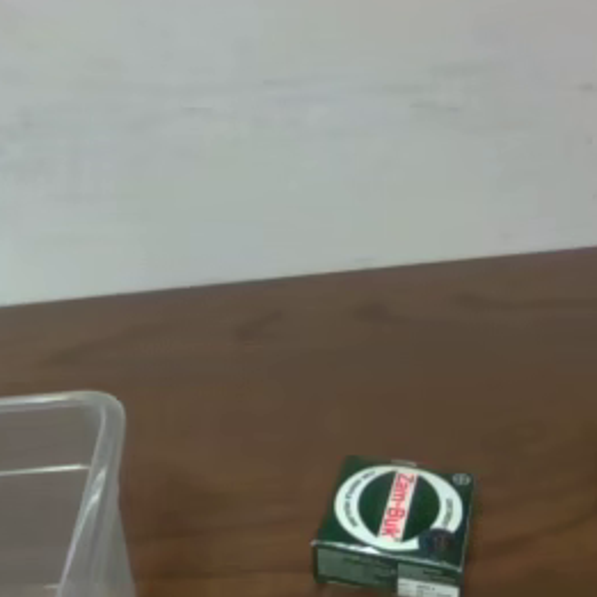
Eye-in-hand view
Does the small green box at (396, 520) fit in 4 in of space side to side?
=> Yes.
